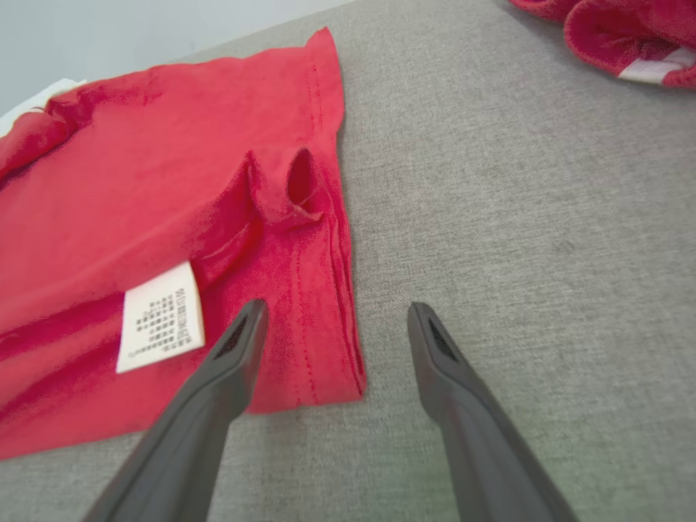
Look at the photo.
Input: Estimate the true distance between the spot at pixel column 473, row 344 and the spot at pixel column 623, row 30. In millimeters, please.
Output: 150 mm.
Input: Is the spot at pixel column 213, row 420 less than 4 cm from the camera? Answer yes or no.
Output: No.
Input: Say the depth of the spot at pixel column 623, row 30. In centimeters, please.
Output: 14.7 cm.
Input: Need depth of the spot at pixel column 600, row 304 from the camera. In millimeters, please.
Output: 108 mm.
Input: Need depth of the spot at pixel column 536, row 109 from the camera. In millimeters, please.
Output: 153 mm.
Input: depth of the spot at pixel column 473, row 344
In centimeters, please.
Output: 10.8 cm.
